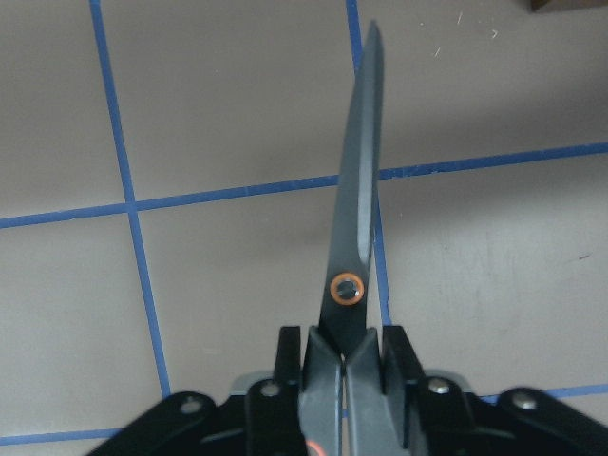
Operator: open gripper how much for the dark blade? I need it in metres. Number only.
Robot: 0.012
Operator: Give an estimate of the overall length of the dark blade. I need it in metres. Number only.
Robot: 0.100
